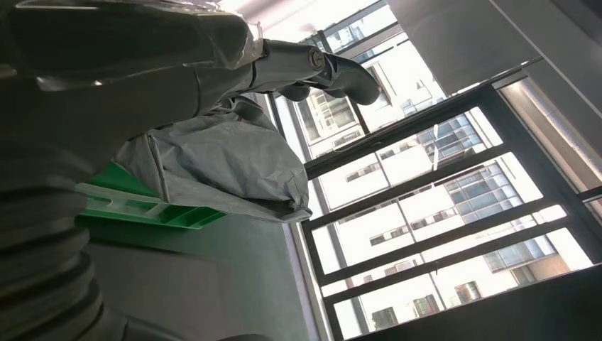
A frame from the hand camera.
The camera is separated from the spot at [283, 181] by 233 millimetres.
